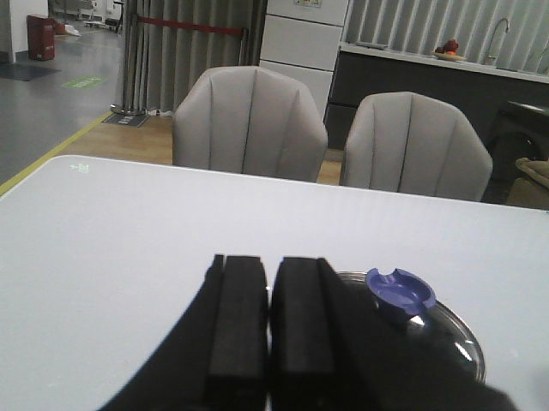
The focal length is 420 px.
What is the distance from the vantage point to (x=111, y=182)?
79.4 cm

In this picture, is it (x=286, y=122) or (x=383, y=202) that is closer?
(x=383, y=202)

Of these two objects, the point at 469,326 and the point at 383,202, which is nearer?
the point at 469,326

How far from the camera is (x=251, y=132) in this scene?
140.6 centimetres

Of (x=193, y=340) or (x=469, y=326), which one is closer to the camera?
(x=193, y=340)

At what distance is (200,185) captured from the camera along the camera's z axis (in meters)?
0.85

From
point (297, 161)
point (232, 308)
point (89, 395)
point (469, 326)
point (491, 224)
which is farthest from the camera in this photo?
point (297, 161)

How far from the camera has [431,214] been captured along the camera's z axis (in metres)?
0.90

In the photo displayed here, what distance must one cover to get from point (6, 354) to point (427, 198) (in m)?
0.85

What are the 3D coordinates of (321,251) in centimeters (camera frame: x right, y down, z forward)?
(7.5, 10.6, 68.4)

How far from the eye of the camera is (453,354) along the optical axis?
379 mm

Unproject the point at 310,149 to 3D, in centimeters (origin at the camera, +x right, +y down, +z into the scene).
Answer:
(11.0, -11.7, 132.8)

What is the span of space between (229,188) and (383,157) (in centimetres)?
71.7

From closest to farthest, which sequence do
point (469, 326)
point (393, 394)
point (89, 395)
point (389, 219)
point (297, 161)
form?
point (393, 394) < point (89, 395) < point (469, 326) < point (389, 219) < point (297, 161)

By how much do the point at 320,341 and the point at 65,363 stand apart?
1.343 feet

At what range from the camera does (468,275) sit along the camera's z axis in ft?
2.25

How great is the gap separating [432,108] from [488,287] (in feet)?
2.89

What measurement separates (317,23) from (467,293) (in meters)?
2.77

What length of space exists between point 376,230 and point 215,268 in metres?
0.71

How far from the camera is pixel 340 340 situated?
0.08m

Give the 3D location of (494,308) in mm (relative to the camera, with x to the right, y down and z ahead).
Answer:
(315, 176, 609)

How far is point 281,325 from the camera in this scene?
9.1 cm

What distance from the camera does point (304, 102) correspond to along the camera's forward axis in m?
1.36
